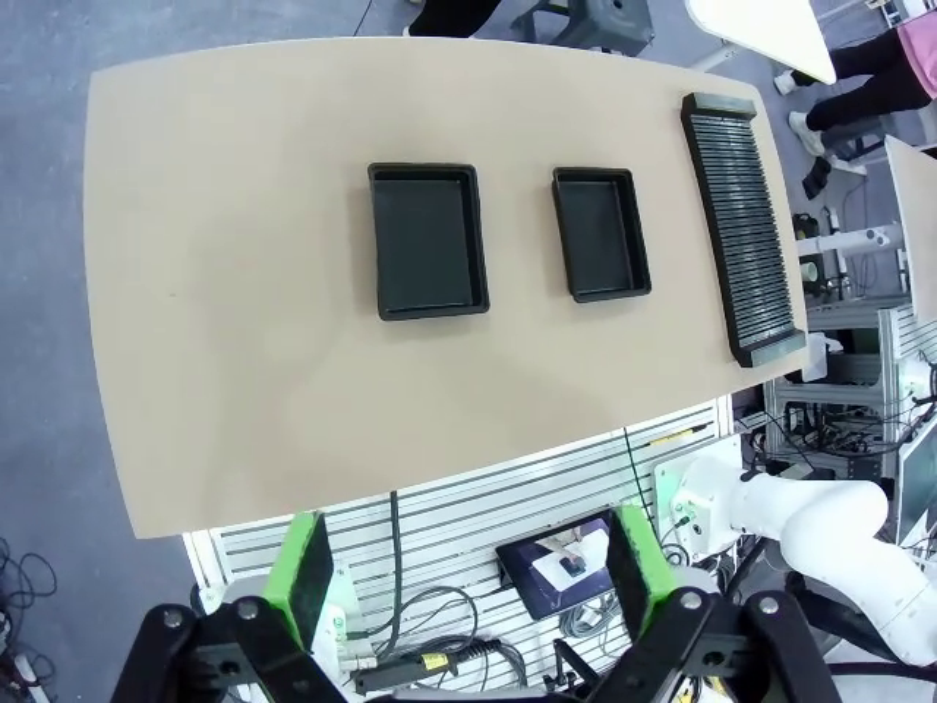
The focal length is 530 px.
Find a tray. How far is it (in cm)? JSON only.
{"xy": [428, 220], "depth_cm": 64.8}
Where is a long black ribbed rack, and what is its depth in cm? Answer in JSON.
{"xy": [718, 123], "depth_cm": 80.9}
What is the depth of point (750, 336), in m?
0.832
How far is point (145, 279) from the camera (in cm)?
52.9
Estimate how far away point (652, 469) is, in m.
0.948
